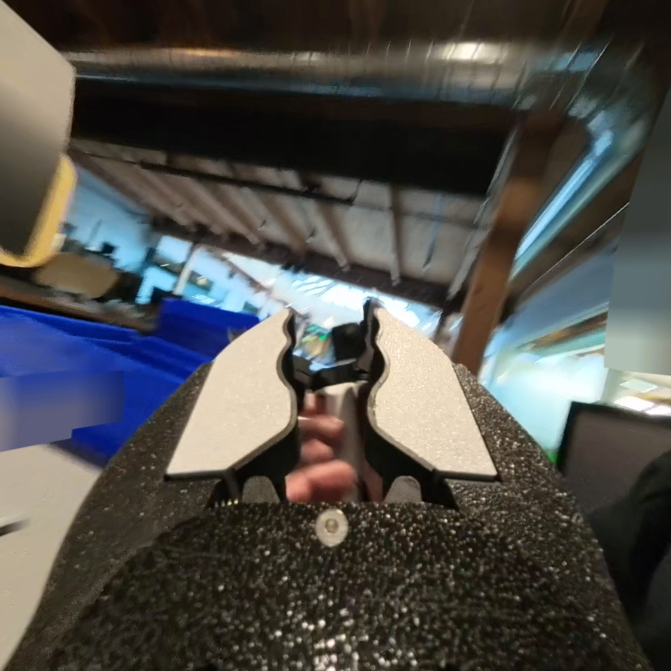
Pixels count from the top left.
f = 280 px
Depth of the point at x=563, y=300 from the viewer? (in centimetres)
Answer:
362 cm or so.
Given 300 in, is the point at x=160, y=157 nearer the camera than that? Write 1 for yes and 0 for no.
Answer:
1
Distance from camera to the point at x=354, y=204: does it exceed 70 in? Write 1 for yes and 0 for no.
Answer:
1
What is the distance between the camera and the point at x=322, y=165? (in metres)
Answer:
I'd estimate 2.34 m.
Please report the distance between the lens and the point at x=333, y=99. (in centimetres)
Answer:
Maybe 224 cm.
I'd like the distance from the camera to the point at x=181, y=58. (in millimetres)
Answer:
Approximately 2127 mm.
